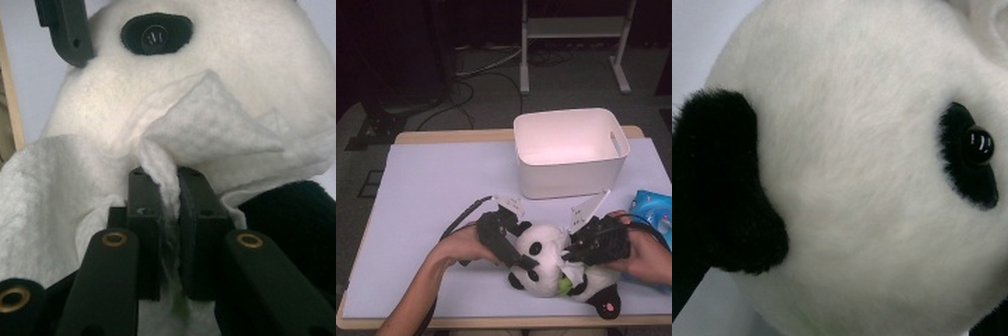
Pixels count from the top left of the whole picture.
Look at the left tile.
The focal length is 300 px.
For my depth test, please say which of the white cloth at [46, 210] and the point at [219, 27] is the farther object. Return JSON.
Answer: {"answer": "point at [219, 27]"}
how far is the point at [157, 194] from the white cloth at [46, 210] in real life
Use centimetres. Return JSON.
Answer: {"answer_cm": 4}
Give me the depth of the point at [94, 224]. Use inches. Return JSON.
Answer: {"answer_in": 4}
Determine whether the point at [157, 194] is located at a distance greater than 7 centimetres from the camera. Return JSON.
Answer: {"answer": true}
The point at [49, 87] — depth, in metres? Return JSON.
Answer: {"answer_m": 0.22}
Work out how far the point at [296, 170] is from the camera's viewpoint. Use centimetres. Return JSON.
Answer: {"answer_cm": 11}
